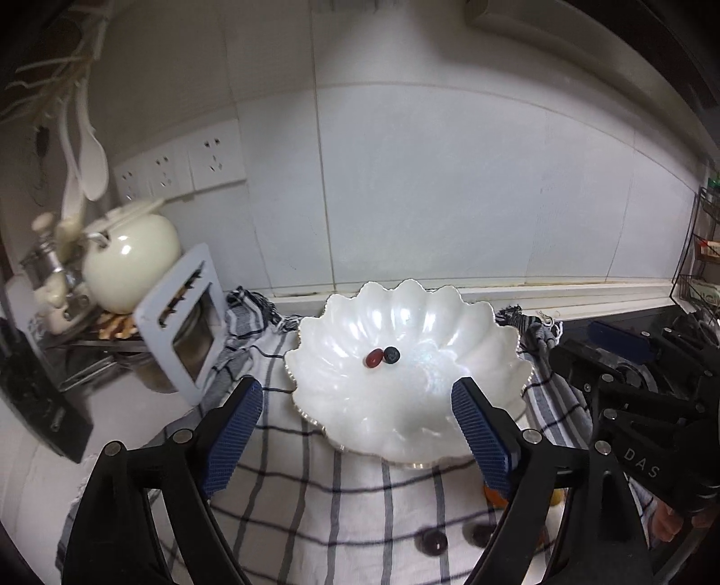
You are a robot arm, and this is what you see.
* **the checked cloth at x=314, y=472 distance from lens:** 25.3 cm
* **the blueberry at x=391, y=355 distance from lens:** 36.7 cm
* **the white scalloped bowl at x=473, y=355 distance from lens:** 35.6 cm
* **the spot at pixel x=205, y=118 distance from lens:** 27.5 cm
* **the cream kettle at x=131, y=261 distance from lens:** 24.7 cm
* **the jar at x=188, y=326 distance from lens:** 33.0 cm
